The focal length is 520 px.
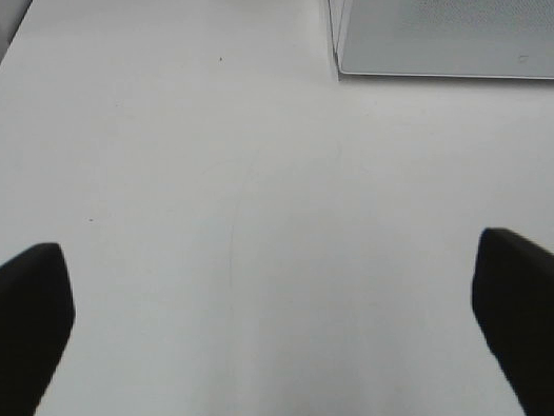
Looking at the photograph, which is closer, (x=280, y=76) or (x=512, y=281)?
(x=512, y=281)

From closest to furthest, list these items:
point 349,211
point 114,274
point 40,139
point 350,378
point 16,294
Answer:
point 16,294 → point 350,378 → point 114,274 → point 349,211 → point 40,139

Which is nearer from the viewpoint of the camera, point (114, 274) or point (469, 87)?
point (114, 274)

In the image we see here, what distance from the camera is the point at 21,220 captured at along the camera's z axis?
431mm

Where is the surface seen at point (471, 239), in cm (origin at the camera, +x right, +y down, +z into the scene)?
(16.0, 2.6, 43.5)

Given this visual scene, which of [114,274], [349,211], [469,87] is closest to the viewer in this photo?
[114,274]

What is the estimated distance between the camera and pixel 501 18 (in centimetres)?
47.6

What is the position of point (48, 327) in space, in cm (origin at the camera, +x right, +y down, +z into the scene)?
(-4.8, 2.5, 11.2)

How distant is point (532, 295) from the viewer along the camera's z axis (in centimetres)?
10.2

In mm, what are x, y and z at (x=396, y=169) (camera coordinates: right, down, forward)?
(110, -36, 477)

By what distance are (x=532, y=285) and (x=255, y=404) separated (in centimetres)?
28.3

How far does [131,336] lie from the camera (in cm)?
37.7

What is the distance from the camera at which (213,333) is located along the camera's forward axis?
380 mm

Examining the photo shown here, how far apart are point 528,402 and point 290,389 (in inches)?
10.60

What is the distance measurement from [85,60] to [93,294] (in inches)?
11.07

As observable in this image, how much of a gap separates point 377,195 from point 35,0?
18.66 inches

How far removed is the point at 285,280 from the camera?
0.407 m

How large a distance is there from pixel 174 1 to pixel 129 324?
41.3cm

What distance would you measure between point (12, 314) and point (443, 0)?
461 mm

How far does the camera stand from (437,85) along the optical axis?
545 millimetres

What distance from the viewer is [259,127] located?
503 mm

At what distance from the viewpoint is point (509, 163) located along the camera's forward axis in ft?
1.593

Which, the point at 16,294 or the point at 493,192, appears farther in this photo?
the point at 493,192
